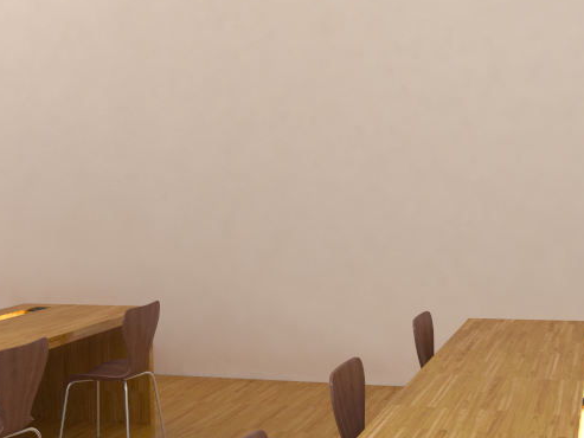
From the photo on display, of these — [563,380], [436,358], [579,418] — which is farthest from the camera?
[436,358]

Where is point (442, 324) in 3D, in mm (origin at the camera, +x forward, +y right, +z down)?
(6297, 872, 614)

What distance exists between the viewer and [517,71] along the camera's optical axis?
610 centimetres

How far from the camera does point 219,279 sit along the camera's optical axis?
6676 millimetres

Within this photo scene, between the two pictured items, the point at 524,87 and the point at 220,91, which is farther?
the point at 220,91

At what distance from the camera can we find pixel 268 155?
21.5 ft

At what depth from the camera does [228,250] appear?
6653 mm

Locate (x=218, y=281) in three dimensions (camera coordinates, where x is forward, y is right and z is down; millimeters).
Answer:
(6679, -467, 392)

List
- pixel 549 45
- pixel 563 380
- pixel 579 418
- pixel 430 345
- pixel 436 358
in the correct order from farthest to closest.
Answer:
pixel 549 45, pixel 430 345, pixel 436 358, pixel 563 380, pixel 579 418

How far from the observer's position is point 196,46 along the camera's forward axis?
665 cm

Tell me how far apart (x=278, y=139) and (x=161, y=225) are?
0.97 m

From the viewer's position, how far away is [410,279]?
6335mm

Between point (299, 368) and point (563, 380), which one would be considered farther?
point (299, 368)

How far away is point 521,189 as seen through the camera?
6130mm

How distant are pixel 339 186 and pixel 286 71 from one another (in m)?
0.79

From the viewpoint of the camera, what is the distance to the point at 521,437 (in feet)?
8.87

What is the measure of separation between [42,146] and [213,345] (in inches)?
70.0

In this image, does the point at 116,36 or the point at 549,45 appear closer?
the point at 549,45

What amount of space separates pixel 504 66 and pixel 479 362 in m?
2.81

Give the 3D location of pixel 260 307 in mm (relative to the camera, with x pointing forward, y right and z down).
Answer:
(6611, -203, 547)

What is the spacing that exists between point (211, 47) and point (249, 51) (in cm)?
26

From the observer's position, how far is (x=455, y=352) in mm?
3950

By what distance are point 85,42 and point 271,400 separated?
2.67 metres
